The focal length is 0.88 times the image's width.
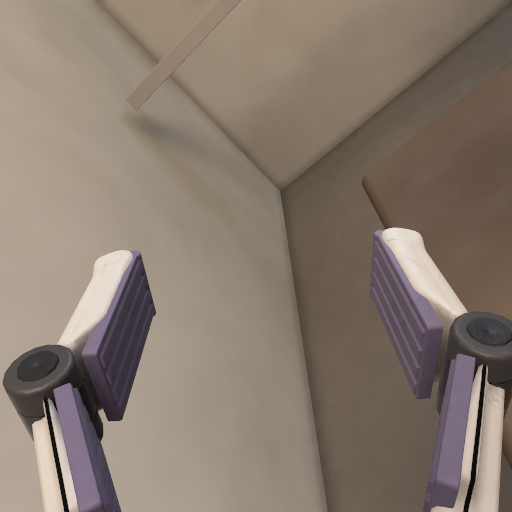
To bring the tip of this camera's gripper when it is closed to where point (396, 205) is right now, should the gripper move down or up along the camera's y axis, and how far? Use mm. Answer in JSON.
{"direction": "up", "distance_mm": 48}

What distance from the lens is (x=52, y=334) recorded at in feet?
2.129

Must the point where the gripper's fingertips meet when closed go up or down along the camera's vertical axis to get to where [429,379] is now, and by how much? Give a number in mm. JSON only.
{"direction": "down", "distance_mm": 19}

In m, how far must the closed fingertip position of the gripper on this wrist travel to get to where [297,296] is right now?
1.370

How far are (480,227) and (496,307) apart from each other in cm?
6.0

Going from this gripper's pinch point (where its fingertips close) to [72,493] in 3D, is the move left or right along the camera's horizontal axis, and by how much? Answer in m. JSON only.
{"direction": "left", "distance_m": 0.031}

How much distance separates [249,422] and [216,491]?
7.37 inches

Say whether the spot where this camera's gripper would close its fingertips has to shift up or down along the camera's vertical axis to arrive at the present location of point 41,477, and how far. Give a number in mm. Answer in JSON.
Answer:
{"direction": "down", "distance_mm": 31}

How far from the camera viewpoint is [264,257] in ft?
4.902

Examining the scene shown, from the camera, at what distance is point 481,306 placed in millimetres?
228

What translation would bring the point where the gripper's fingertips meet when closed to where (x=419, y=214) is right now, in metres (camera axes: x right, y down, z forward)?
(0.111, -0.038, 0.175)

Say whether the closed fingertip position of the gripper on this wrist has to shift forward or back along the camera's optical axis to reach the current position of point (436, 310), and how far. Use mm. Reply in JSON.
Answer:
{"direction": "back", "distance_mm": 30}

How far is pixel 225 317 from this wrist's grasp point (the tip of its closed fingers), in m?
0.936

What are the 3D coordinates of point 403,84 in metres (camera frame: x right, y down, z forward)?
(0.629, -0.731, 1.938)

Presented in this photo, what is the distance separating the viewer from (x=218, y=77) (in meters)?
1.910

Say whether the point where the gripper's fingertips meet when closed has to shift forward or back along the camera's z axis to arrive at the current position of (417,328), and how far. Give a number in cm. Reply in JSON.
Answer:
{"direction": "back", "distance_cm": 3.2}

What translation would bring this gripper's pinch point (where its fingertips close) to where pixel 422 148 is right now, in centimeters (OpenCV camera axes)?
(13.2, -9.6, 22.7)

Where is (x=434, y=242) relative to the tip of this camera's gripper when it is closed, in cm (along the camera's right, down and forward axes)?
(11.0, -1.8, 14.7)

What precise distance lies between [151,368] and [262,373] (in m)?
0.342

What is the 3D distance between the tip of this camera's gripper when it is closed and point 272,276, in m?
1.314
